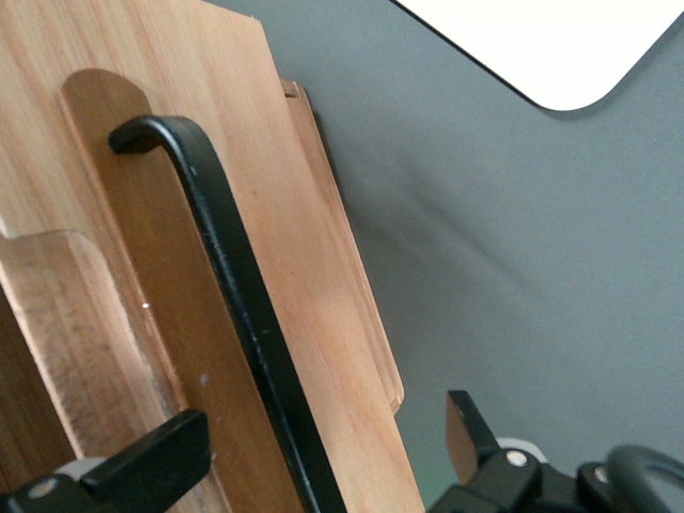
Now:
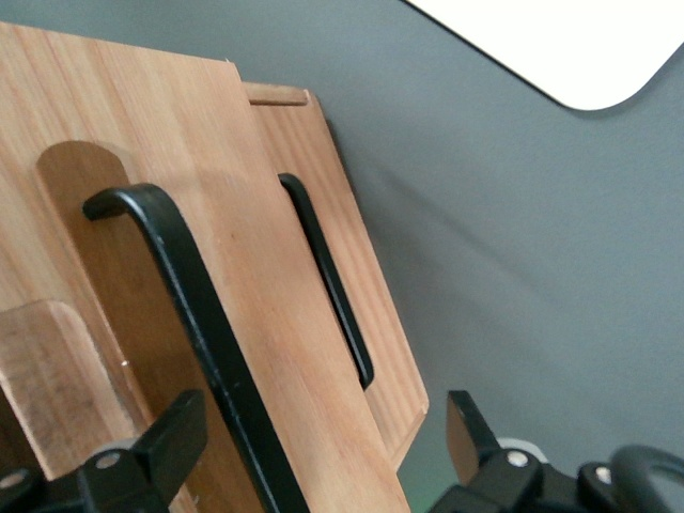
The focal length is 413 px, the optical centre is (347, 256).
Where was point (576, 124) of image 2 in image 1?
[550, 124]
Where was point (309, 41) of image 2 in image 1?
[299, 35]
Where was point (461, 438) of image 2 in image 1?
on the gripper
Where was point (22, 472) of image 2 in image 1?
on the gripper
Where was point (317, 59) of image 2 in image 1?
[307, 53]
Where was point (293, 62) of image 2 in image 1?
[283, 55]
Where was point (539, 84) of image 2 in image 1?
[516, 85]
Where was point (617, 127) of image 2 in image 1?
[588, 128]
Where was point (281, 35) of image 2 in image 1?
[273, 29]
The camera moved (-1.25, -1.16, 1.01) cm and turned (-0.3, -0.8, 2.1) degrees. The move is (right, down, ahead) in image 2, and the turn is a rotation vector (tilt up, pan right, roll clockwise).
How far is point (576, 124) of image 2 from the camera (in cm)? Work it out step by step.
Match in image 1: (550, 124)
Lens distortion: small
With the camera's turn undone = (550, 124) rotated by (0.3, 0.8, -2.1) degrees = (552, 113)
Disparity in x = 552 - 576 = -24 px
Pixels from centre = 552 - 347 = 205 px
Depth = (focal length * move right - pixels from centre * move ahead) / disparity = (413 * (-1.25) - 205 * 1.01) / (-24) = (-516.25 - 207.05) / (-24) = -723.3 / (-24) = 30.1 cm
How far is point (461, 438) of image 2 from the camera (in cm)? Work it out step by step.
Match in image 1: it moves with the camera, so can't triangulate
Depth ≈ 11.7 cm
